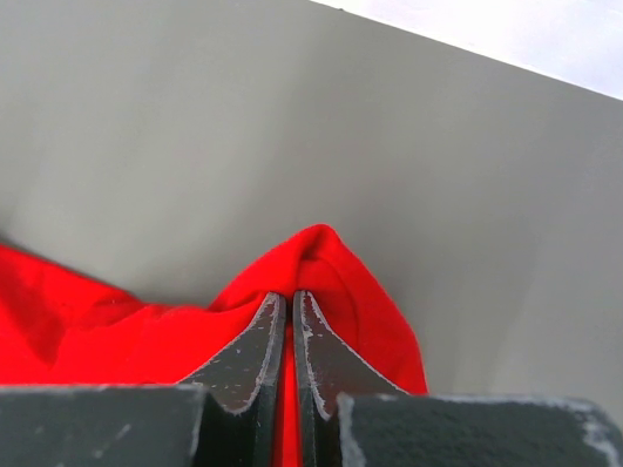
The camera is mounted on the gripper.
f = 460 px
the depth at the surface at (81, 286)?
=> 11.3 inches
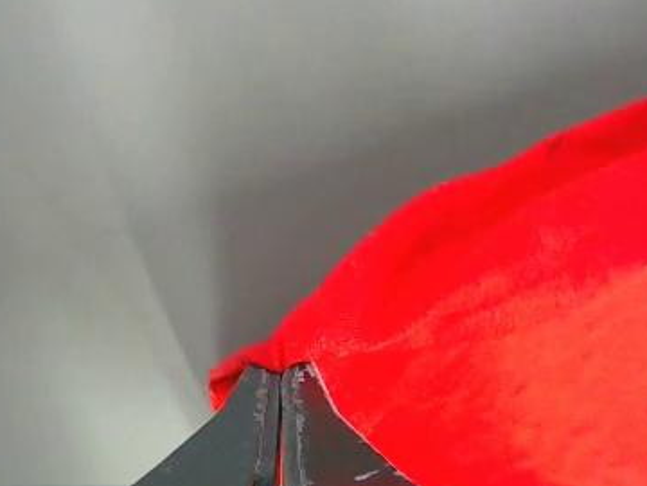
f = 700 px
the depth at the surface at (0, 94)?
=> 11.1 inches
